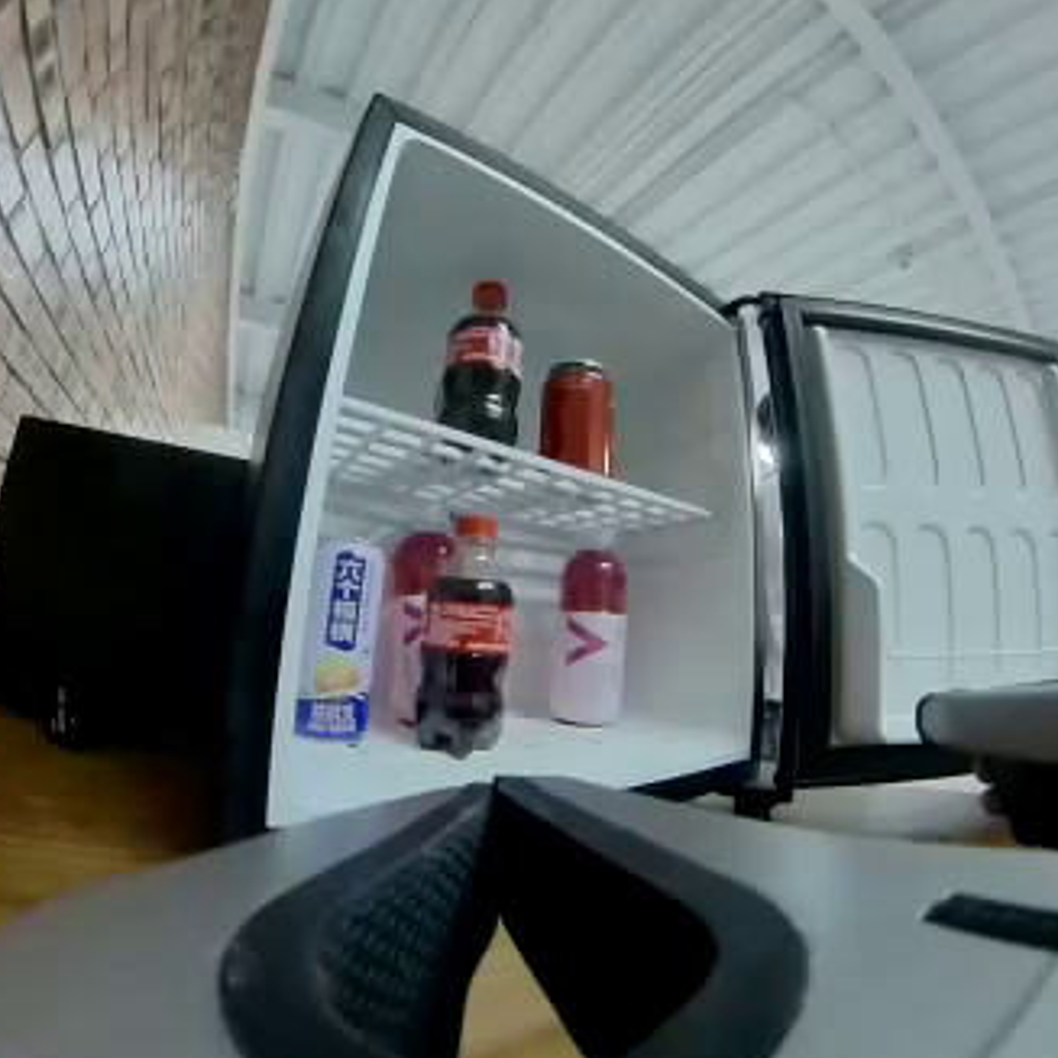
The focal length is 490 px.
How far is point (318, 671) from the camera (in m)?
0.289
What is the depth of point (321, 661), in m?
0.290
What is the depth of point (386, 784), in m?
0.238
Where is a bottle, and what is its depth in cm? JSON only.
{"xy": [467, 639], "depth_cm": 30.4}
